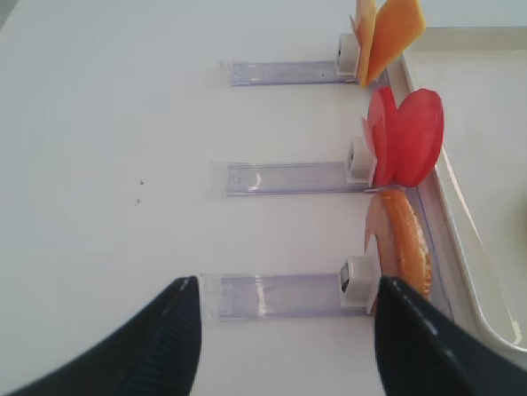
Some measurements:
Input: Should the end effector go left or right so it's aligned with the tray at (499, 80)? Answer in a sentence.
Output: It's right for the tray at (499, 80).
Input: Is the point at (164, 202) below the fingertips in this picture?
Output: No.
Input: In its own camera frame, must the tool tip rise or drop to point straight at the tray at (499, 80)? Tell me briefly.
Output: Direction: up.
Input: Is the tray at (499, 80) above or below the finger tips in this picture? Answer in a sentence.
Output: The tray at (499, 80) appears above the finger tips in the picture.
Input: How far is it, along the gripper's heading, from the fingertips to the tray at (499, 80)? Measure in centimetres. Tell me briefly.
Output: 38.2 cm more.
